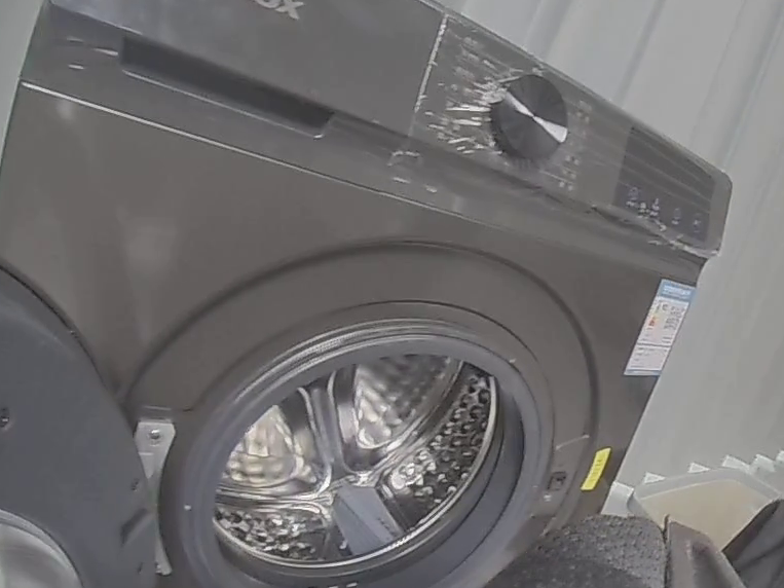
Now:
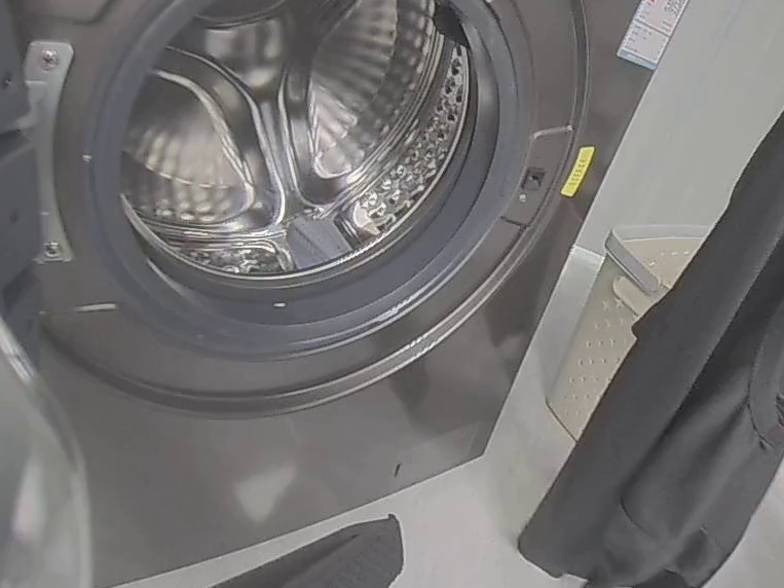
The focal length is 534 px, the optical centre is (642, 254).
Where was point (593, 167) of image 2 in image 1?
[609, 463]
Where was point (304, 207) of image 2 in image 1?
[347, 473]
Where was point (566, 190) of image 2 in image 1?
[587, 485]
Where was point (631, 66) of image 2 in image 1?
[637, 378]
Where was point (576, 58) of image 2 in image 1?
[589, 383]
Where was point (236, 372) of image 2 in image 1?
out of view
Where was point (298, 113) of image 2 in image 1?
[345, 401]
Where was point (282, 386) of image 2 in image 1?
out of view
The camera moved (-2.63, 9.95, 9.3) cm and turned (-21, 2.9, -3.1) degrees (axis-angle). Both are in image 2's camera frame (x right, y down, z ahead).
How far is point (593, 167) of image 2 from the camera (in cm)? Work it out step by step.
Match in image 1: (609, 463)
Lens distortion: too large to triangulate
Depth by eye ≈ 54.5 cm
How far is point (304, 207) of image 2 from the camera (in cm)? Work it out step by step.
Match in image 1: (347, 473)
Lens distortion: too large to triangulate
Depth by eye ≈ 60.3 cm
